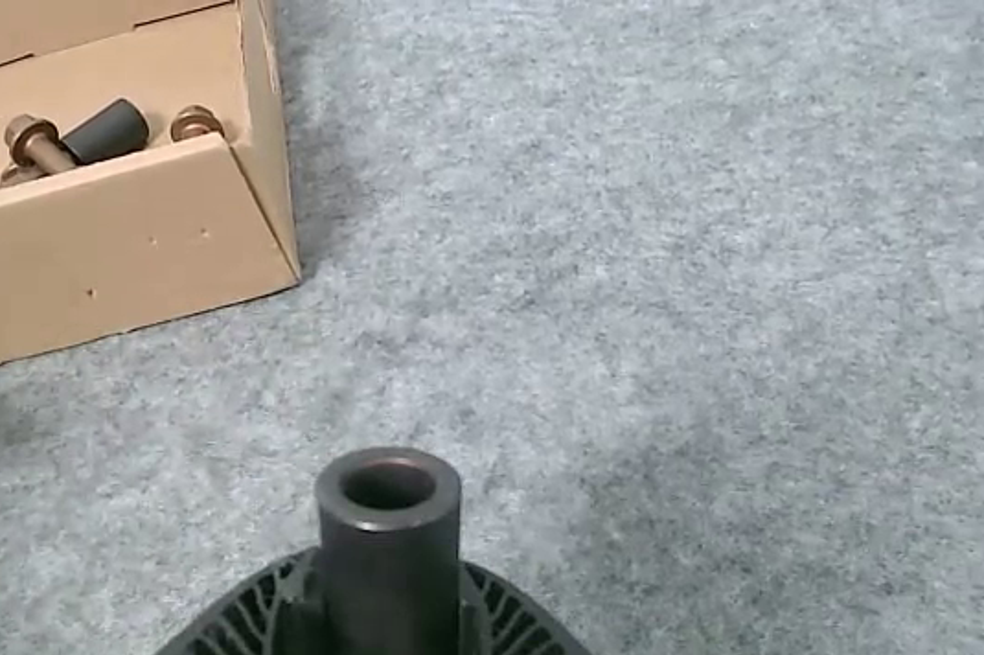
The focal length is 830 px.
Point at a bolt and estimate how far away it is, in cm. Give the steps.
Position in the image: (194, 120)
Edges: (171, 124), (220, 120)
Size in the image = √((220 - 171)² + (124 - 120)²) = 49 px
Actual size ≈ 1.9 cm
Depth = focal length · actual size / size in the image = 830 · 1.9 / 49 = 32.2 cm
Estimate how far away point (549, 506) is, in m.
0.243
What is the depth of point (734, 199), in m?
0.285
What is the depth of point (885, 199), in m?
0.274
